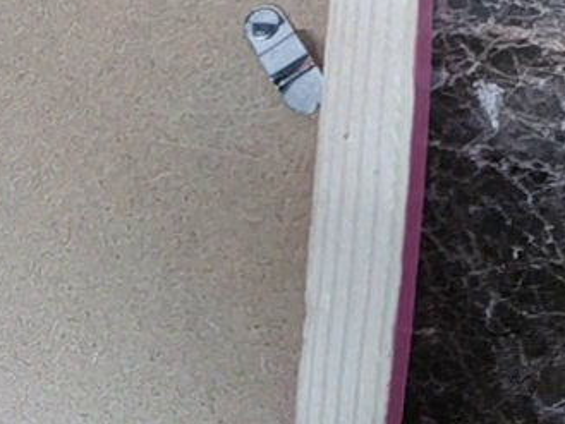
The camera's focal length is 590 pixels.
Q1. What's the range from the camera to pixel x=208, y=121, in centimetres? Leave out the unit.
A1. 11.4

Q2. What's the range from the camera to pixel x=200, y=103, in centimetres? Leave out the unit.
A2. 11.5

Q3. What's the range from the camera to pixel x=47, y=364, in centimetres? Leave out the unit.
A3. 12.0

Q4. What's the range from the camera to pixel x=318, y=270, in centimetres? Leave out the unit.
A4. 9.1

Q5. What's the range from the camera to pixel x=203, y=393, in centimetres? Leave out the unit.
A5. 11.0

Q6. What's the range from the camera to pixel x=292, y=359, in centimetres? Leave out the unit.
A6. 10.5

